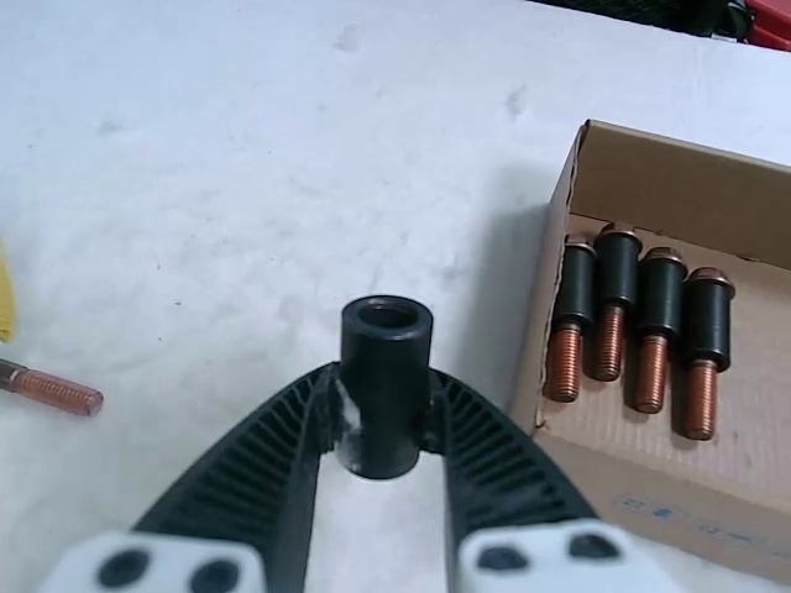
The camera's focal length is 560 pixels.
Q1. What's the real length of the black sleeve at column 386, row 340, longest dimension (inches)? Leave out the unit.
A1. 1.7

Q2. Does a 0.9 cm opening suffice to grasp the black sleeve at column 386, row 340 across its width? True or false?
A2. False

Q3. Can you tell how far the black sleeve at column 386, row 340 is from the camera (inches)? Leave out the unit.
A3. 4.5

